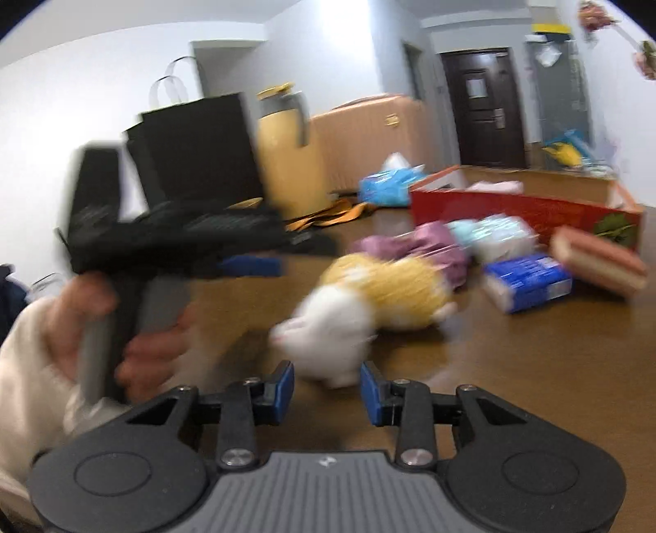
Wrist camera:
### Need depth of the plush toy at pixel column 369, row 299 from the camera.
20.9 centimeters

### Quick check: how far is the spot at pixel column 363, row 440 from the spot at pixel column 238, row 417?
11.4 centimeters

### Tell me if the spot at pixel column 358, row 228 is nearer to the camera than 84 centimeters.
yes

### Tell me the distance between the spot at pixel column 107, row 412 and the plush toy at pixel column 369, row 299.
19.0 centimeters

